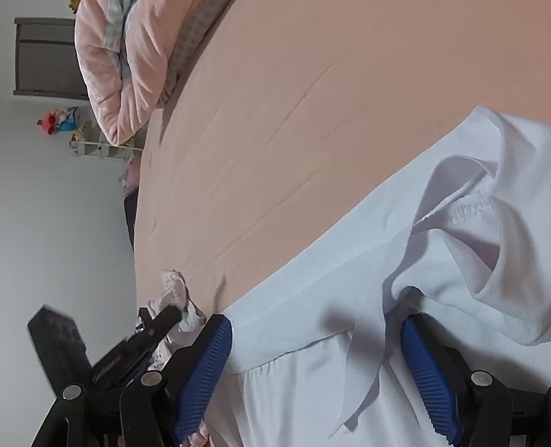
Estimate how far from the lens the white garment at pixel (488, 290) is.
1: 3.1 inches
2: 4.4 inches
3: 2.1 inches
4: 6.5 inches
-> 3: 2.1 inches
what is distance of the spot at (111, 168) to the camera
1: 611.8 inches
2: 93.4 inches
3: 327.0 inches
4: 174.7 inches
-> 2: 93.4 inches
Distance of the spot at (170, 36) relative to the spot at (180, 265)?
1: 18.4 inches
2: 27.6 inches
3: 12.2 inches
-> 1: 18.4 inches
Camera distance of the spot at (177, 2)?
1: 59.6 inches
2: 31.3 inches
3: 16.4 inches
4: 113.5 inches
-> 3: 16.4 inches
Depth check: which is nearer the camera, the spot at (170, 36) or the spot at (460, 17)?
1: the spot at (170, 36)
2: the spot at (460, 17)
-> 2: the spot at (460, 17)
